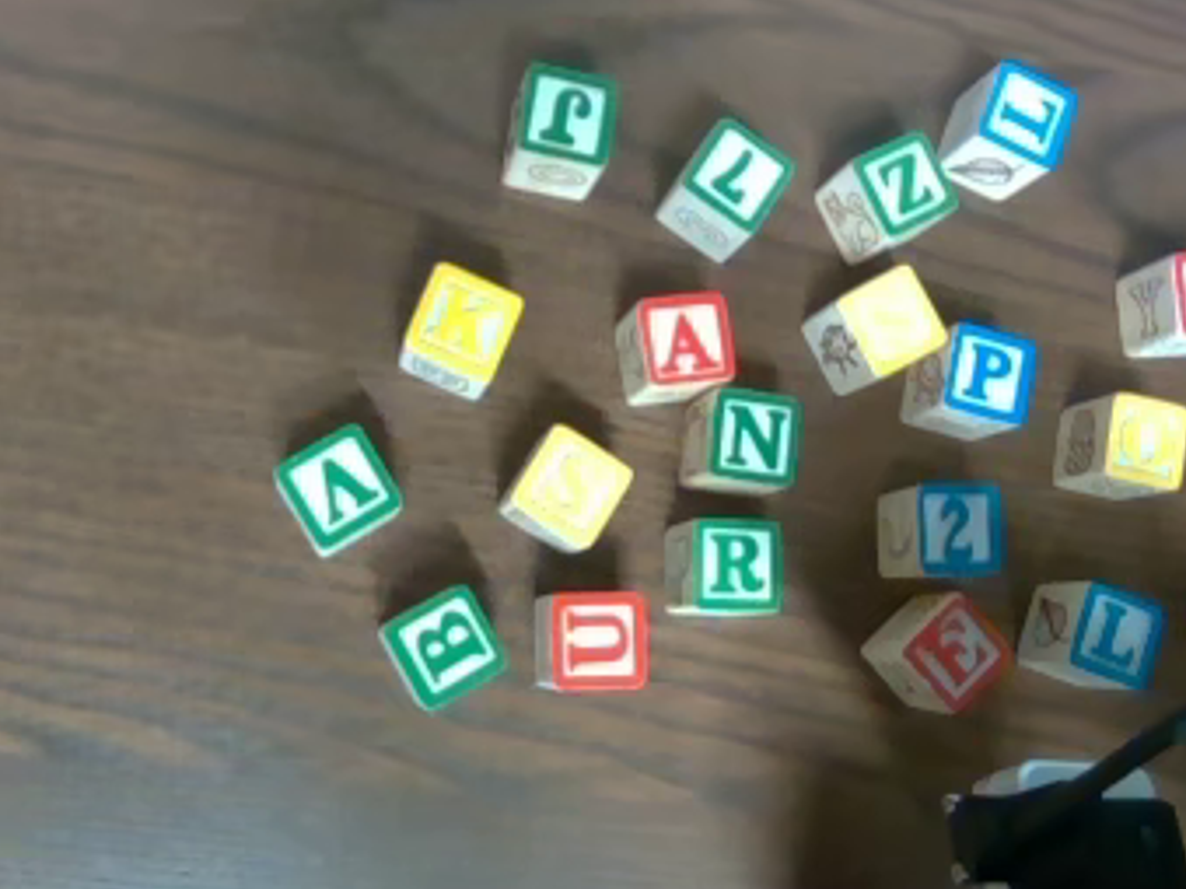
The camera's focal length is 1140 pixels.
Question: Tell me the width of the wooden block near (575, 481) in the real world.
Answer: around 3.1 centimetres

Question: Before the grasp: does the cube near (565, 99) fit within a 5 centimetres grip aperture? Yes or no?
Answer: yes

